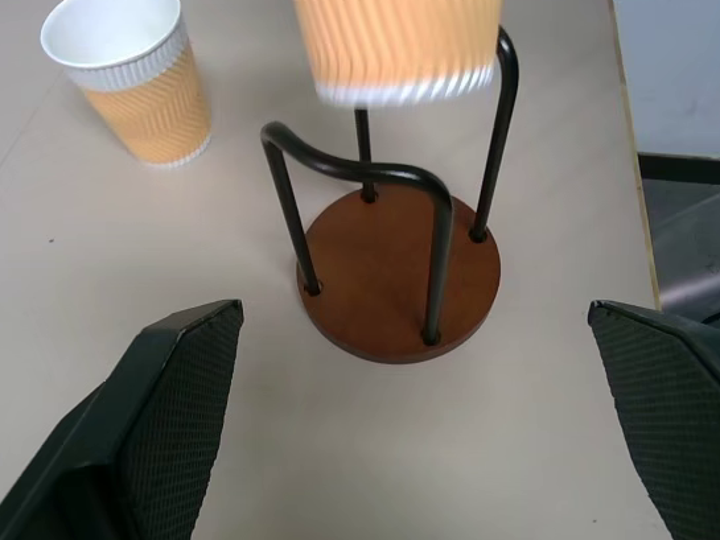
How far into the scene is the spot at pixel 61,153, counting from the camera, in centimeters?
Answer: 34.4
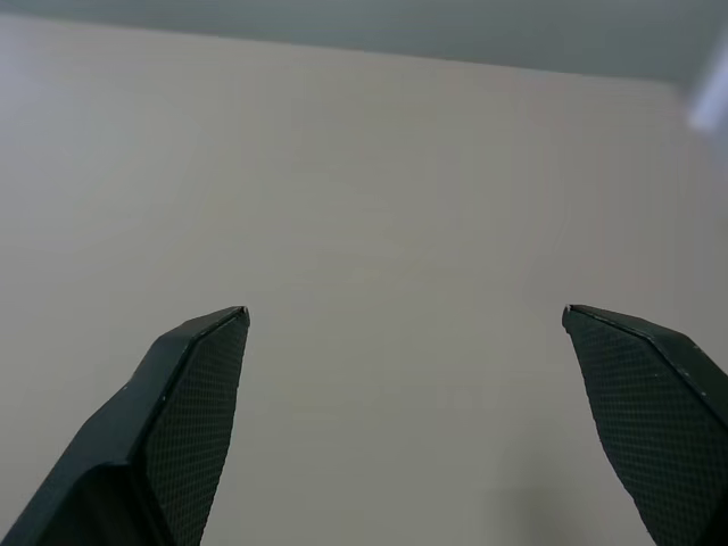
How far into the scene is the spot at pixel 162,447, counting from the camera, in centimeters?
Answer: 6.1
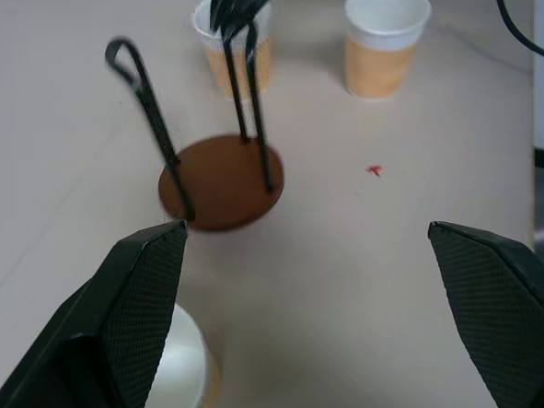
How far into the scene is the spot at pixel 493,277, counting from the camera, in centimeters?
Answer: 7.5
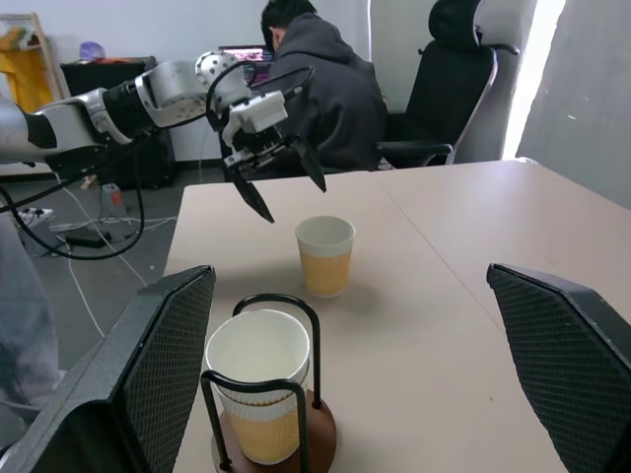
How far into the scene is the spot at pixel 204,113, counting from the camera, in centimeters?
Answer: 46.9
